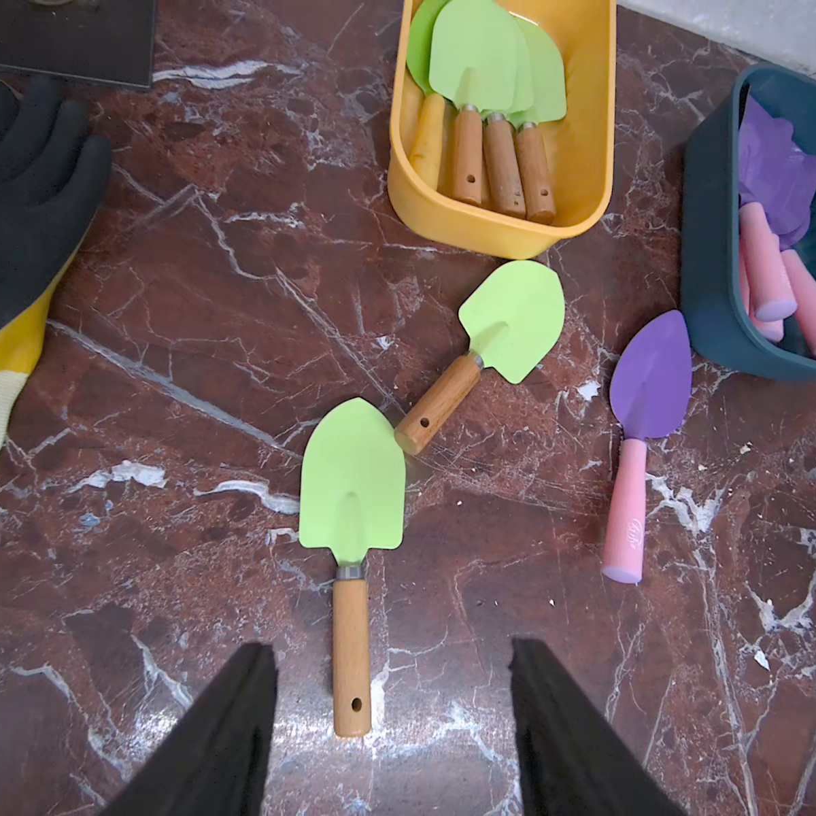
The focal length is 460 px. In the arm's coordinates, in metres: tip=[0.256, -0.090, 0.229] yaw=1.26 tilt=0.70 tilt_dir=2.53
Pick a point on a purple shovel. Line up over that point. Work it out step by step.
Purple shovel: pixel (654, 369)
Spot straight below the gripper: (312, 553)
Gap right in the image ≈ 0.277 m
Gap up in the image ≈ 0.131 m
Image right, in the arm's axes = (cos(yaw), sin(yaw)) = (cos(1.26), sin(1.26)) = (0.306, 0.952)
Image up, in the arm's axes = (-sin(yaw), cos(yaw)) = (-0.952, 0.306)
Move = gap right * image right + gap up * image up = 0.277 * (0.306, 0.952) + 0.131 * (-0.952, 0.306) = (-0.040, 0.304) m
Goal = tip + move = (0.256, -0.090) + (-0.040, 0.304) = (0.216, 0.214) m
Distance to move = sqrt((-0.040)^2 + 0.304^2) = 0.307 m
Lined up before moving (within 0.02 m)? 0.307 >= 0.02, so no
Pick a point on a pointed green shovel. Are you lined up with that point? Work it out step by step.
Pointed green shovel: pixel (355, 471)
Spot straight below the gripper: (312, 553)
Gap right in the image ≈ 0.028 m
Gap up in the image ≈ 0.051 m
Image right, in the arm's axes = (cos(yaw), sin(yaw)) = (cos(1.26), sin(1.26)) = (0.306, 0.952)
Image up, in the arm's axes = (-sin(yaw), cos(yaw)) = (-0.952, 0.306)
Move = gap right * image right + gap up * image up = 0.028 * (0.306, 0.952) + 0.051 * (-0.952, 0.306) = (-0.040, 0.042) m
Goal = tip + move = (0.256, -0.090) + (-0.040, 0.042) = (0.216, -0.048) m
Distance to move = sqrt((-0.040)^2 + 0.042^2) = 0.058 m
Lined up (within 0.02 m)? 0.058 >= 0.02, so no
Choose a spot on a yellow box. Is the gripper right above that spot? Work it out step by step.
Yellow box: pixel (591, 109)
Spot straight below the gripper: (312, 553)
Gap right in the image ≈ 0.204 m
Gap up in the image ≈ 0.313 m
Image right, in the arm's axes = (cos(yaw), sin(yaw)) = (cos(1.26), sin(1.26)) = (0.306, 0.952)
Image up, in the arm's axes = (-sin(yaw), cos(yaw)) = (-0.952, 0.306)
Move = gap right * image right + gap up * image up = 0.204 * (0.306, 0.952) + 0.313 * (-0.952, 0.306) = (-0.236, 0.290) m
Goal = tip + move = (0.256, -0.090) + (-0.236, 0.290) = (0.020, 0.200) m
Distance to move = sqrt((-0.236)^2 + 0.290^2) = 0.374 m
Lined up (within 0.02 m)? 0.374 >= 0.02, so no
